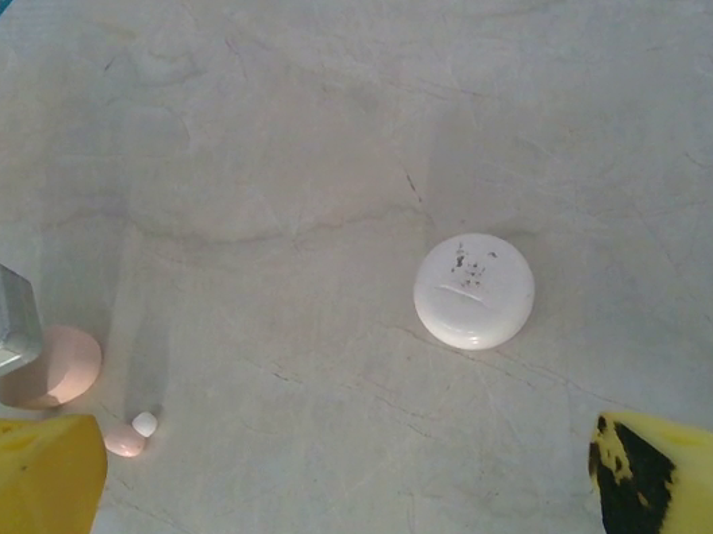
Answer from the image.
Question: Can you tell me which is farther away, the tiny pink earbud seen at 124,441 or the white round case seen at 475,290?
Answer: The tiny pink earbud

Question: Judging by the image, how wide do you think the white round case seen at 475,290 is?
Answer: Approx. 0.049 m

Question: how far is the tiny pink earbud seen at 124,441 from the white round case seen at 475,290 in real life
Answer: Approx. 0.188 m

